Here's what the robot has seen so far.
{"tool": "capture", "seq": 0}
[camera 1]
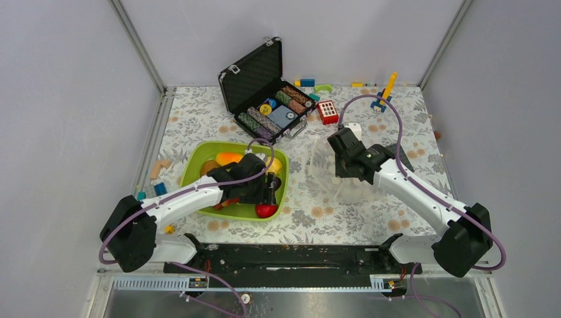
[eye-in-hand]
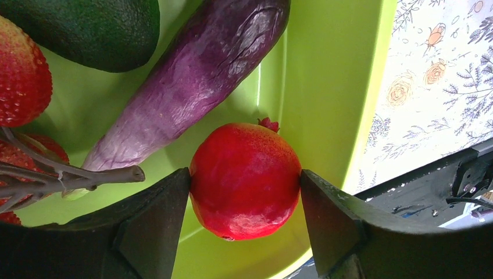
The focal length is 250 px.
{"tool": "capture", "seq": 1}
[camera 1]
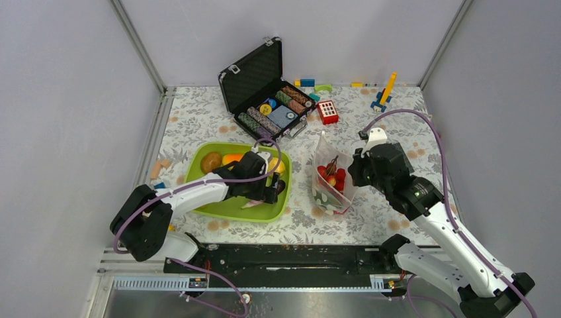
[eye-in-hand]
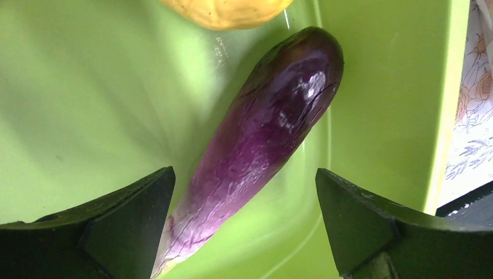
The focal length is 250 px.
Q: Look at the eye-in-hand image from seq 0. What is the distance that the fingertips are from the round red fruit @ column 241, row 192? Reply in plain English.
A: Roughly 0.8 inches.
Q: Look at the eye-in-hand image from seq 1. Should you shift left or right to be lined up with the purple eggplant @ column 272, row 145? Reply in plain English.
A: From what I can see, right.
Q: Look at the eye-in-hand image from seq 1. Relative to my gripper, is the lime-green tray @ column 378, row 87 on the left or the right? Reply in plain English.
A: Pretty sure it's right.
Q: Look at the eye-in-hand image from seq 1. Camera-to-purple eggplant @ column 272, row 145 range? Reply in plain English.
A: Roughly 4.9 inches from the viewpoint.
